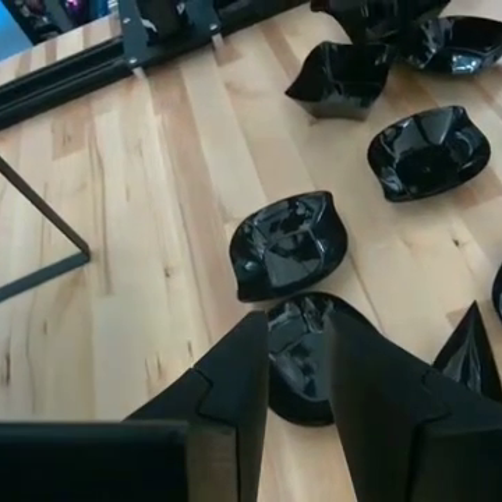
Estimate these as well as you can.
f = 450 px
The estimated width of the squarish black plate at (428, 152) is 0.088 m.
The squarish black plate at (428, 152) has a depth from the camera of 0.362 m.
